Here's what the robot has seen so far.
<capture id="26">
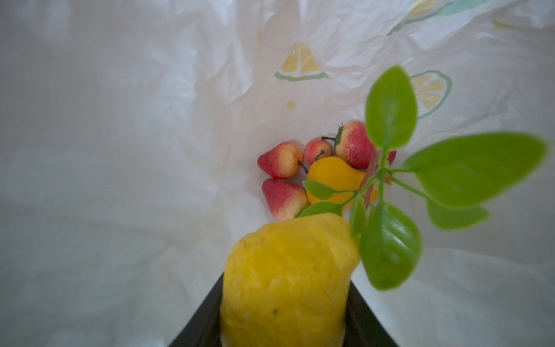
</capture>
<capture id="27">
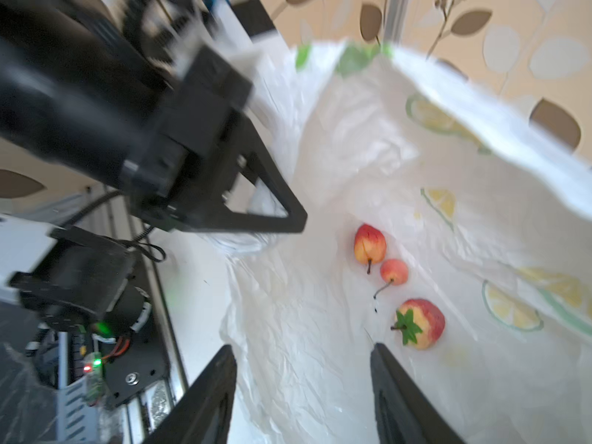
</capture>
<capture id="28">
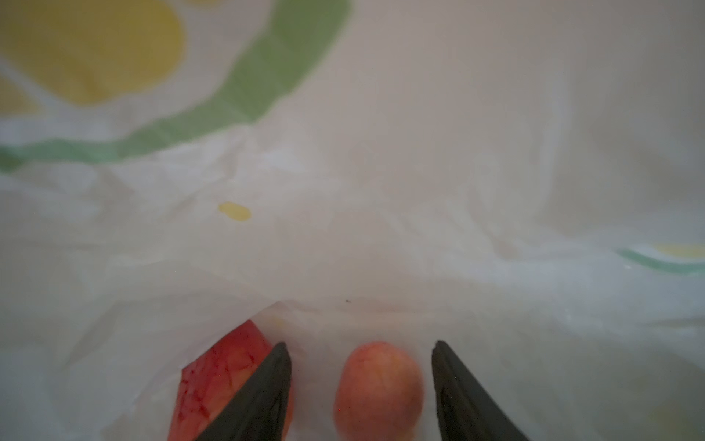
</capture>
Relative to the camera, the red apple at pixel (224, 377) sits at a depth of 100 mm.
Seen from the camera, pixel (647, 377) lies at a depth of 101 mm.
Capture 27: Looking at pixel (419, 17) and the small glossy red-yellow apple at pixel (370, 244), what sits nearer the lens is the small glossy red-yellow apple at pixel (370, 244).
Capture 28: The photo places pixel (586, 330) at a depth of 111 mm.
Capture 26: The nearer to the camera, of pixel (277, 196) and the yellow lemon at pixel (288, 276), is the yellow lemon at pixel (288, 276).
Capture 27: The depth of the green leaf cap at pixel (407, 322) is 311 mm.
